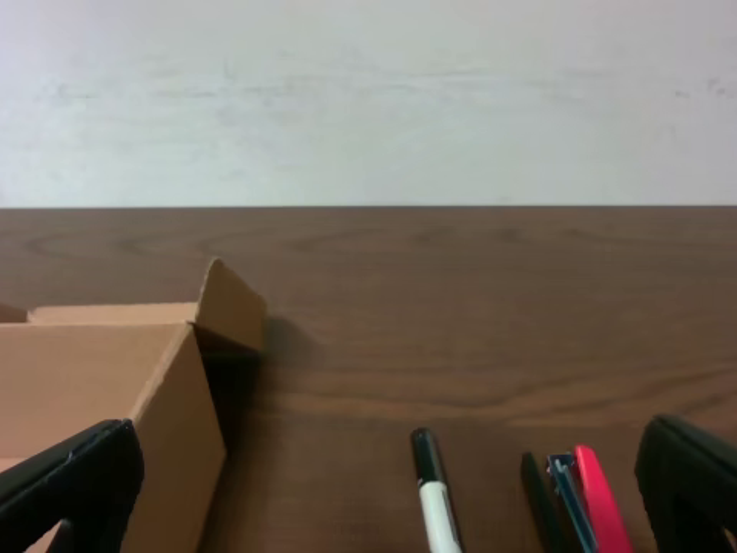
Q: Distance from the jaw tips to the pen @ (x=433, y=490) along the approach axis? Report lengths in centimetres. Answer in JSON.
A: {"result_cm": 12.2}
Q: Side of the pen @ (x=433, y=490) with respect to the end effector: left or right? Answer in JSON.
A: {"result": "right"}
